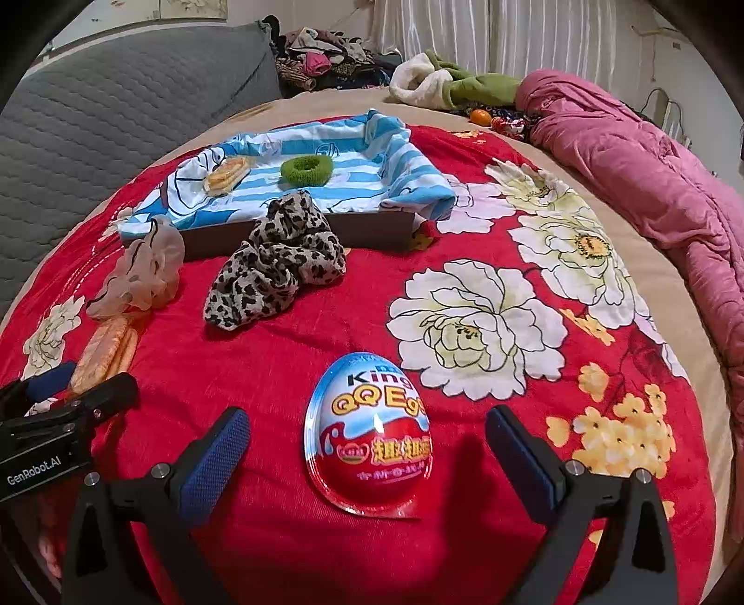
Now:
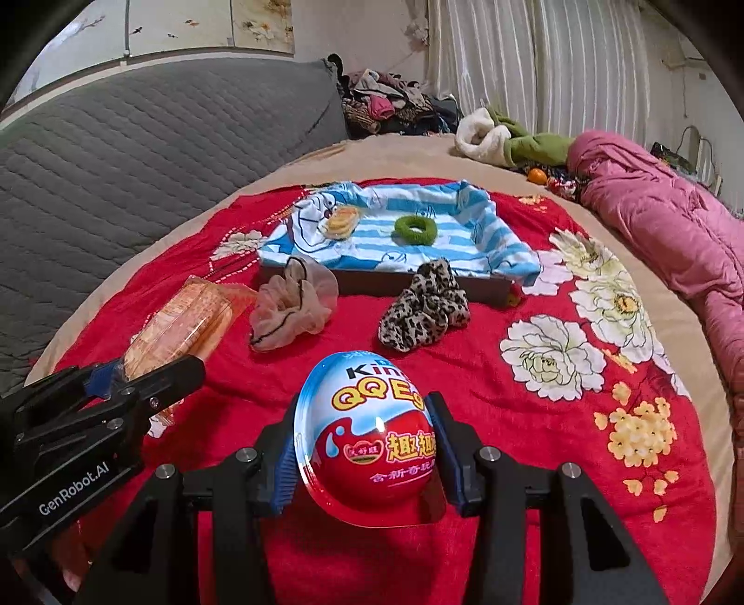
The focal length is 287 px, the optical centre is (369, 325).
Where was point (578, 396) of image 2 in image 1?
[519, 389]
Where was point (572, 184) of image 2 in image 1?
[520, 122]
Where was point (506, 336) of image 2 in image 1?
[401, 294]
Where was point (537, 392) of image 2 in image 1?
[442, 388]
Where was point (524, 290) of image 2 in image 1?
[440, 227]
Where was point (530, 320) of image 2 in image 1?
[444, 268]
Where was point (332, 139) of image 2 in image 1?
[261, 99]
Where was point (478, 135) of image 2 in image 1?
[416, 80]
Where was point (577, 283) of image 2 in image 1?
[521, 218]
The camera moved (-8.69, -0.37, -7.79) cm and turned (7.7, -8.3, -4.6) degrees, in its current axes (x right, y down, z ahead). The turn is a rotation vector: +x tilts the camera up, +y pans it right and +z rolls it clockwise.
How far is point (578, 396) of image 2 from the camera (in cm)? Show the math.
Match in image 1: (519, 389)
Lens distortion: too large to triangulate
Depth by eye ≈ 19.1 cm
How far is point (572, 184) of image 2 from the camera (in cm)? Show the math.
Match in image 1: (520, 122)
Lens distortion: too large to triangulate
Depth by eye ≈ 56.4 cm
